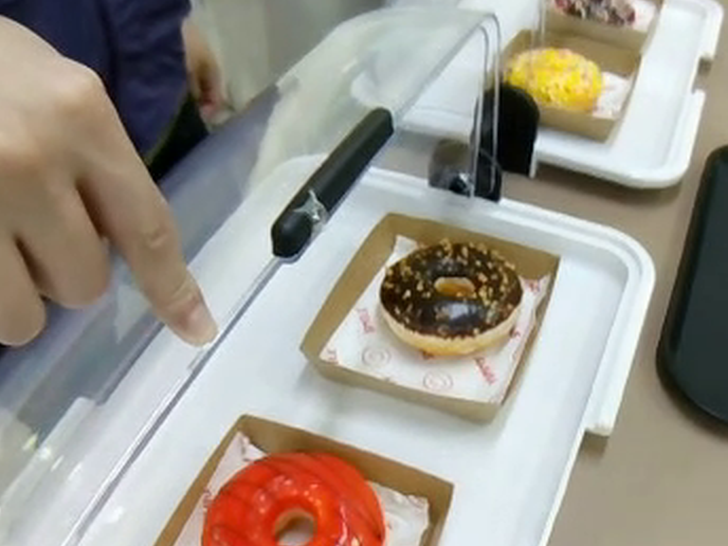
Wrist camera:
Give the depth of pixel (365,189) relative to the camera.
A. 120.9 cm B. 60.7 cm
B.
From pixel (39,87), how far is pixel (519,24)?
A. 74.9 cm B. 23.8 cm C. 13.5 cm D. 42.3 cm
A.
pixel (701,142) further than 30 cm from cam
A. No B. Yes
B.
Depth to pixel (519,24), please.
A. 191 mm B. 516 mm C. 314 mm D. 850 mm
D.
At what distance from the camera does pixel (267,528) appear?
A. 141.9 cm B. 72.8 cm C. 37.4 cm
C.
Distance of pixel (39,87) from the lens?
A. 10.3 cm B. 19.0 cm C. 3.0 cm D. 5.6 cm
B.
